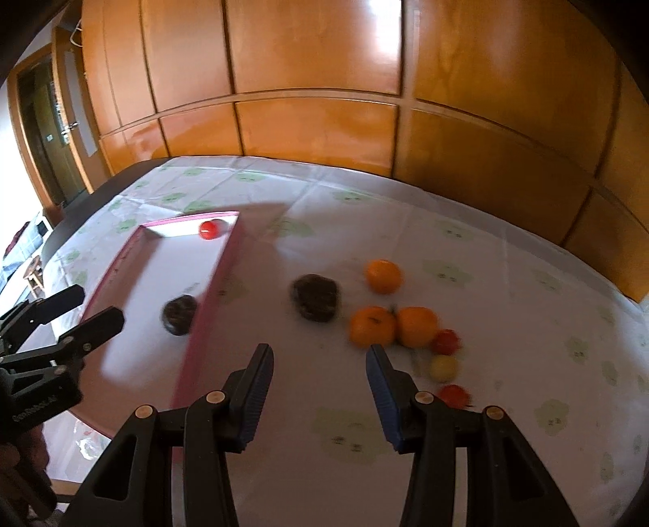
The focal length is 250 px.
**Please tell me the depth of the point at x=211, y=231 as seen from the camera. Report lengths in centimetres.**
30.3

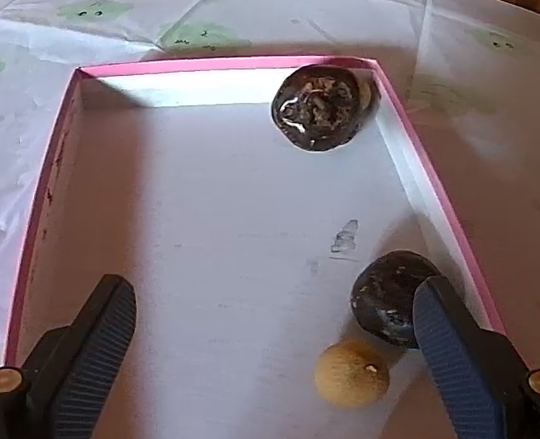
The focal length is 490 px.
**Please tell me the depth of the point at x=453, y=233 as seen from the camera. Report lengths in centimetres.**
21.1

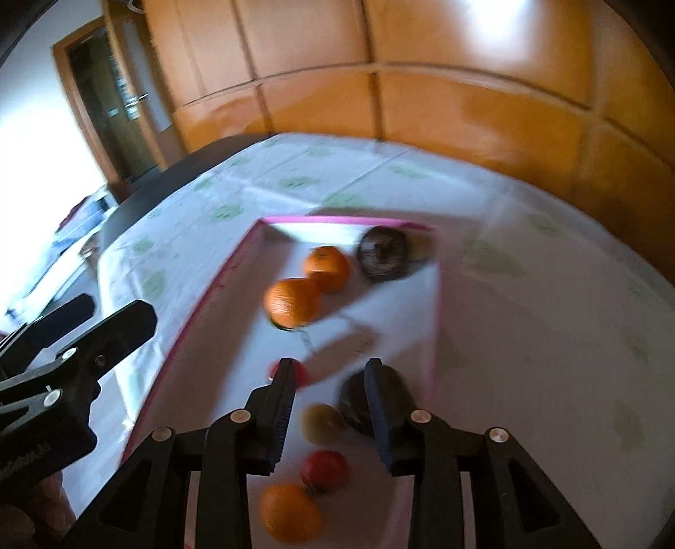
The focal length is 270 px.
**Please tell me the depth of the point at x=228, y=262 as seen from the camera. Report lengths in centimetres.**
24.1

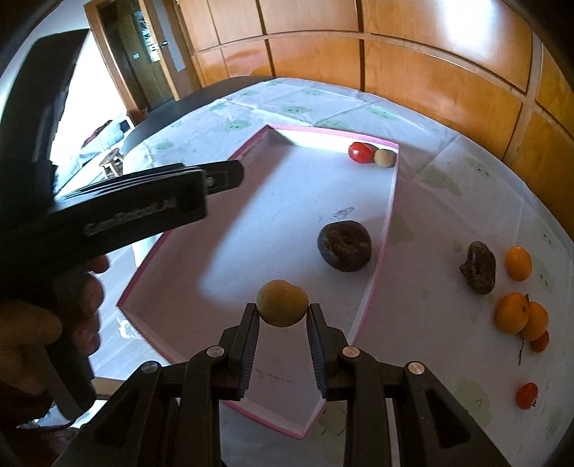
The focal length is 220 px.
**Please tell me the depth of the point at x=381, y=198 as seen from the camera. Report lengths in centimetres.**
20.8

